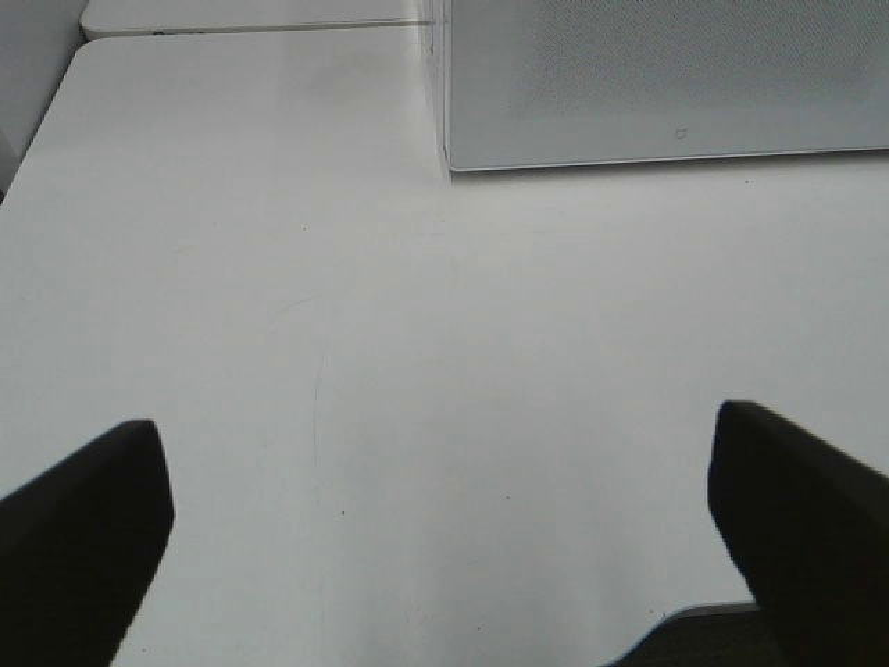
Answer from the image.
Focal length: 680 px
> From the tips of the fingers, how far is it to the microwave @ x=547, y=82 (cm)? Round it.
It's 42 centimeters.
